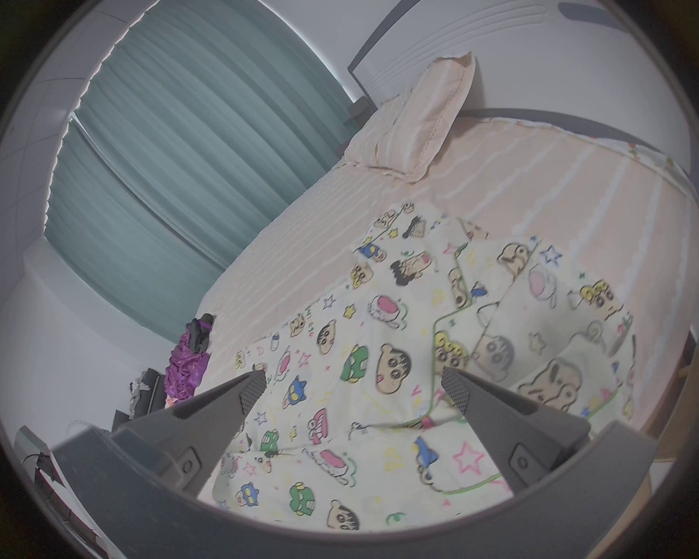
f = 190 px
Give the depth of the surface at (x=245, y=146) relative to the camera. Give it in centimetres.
110 cm, roughly.
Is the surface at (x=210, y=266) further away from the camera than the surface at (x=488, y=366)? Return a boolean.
True
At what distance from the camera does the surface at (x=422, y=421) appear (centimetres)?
The surface at (x=422, y=421) sits about 14 cm away.
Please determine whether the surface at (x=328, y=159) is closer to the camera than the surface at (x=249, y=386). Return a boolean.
False
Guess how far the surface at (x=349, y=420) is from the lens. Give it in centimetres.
Around 18 cm.
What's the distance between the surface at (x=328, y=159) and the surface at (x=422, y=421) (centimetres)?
Approximately 165 cm.
